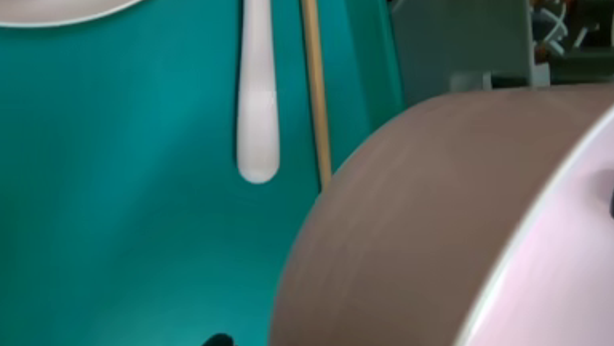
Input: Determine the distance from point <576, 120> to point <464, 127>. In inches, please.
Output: 0.7in
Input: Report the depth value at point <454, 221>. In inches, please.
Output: 2.9in
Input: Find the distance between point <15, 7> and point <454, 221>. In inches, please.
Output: 8.0in
